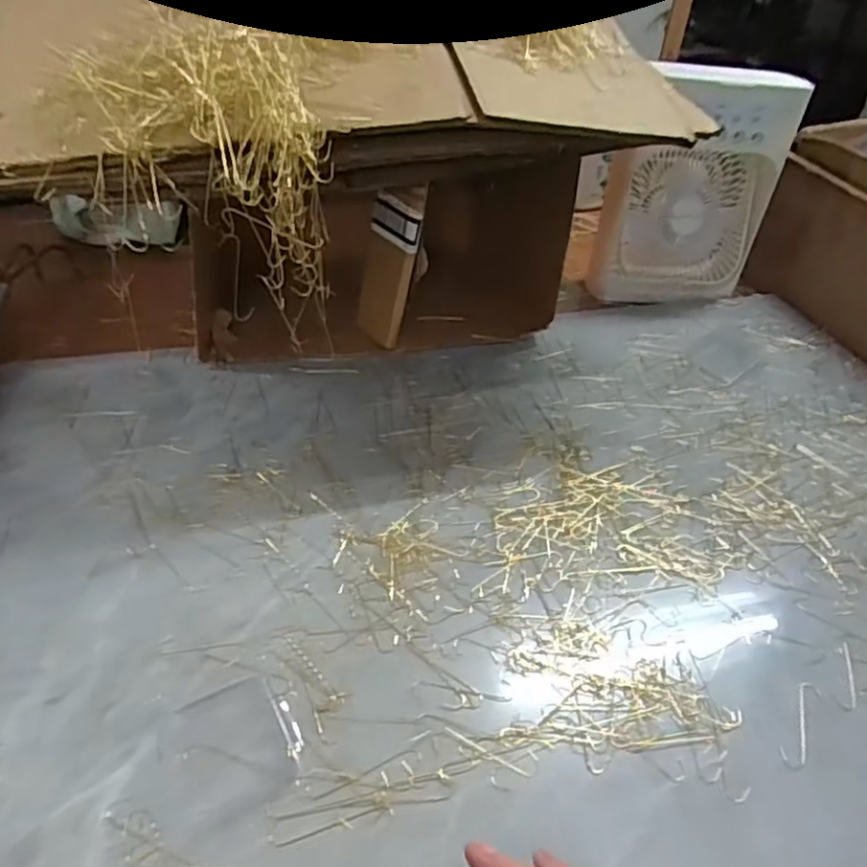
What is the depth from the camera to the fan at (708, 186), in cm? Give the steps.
Opposite edges: (736, 67), (643, 302)
True size parallel to the image plane ≈ 29.8 cm
Size in the image = sqrt((736 - 643)^2 + (302 - 67)^2) = 253 px
Focal length ≈ 660 px
Distance = focal length * true size / size in the image = 660 * 29.8 / 253 = 77.7 cm
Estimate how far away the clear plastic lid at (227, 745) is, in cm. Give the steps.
Opposite edges: (168, 791), (291, 739)
True size parallel to the image plane ≈ 7.4 cm
Size in the image = sqrt((291 - 168)^2 + (791 - 739)^2) = 134 px
Distance = focal length * true size / size in the image = 660 * 7.4 / 134 = 36.4 cm
